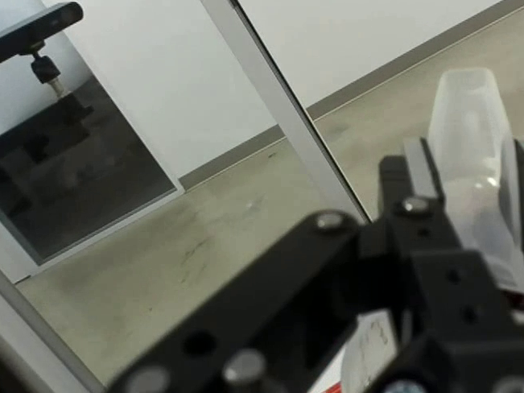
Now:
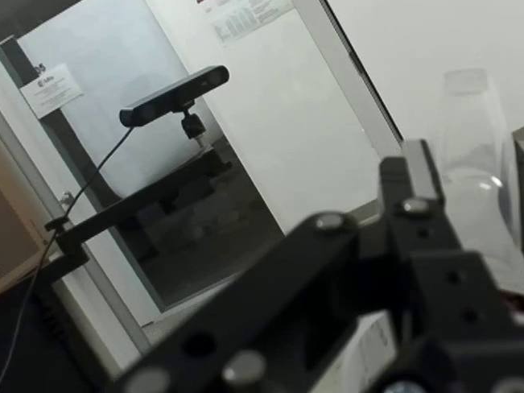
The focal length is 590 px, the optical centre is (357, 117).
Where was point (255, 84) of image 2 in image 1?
[124, 18]
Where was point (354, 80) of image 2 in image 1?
[228, 13]
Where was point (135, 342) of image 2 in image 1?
[10, 301]
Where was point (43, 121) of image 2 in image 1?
out of view
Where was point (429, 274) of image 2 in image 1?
on the gripper
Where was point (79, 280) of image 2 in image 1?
out of view
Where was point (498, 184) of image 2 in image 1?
moved
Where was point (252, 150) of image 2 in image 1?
[126, 90]
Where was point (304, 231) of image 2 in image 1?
on the gripper
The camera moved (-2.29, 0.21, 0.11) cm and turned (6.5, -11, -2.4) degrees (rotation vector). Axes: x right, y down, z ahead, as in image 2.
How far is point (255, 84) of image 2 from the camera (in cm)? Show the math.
In image 1: (124, 18)
Lens distortion: small
Corrected for the turn = (124, 18) rotated by (-6.5, 11, 2.4) degrees = (252, 83)
Shift in x = 252 - 255 = -3 px, too small to triangulate
Estimated depth: about 370.1 cm
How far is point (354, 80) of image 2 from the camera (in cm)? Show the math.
In image 1: (228, 13)
Lens distortion: small
Corrected for the turn = (228, 13) rotated by (-6.5, 11, 2.4) degrees = (347, 80)
Shift in x = 347 - 354 = -7 px, too small to triangulate
Estimated depth: about 218.4 cm
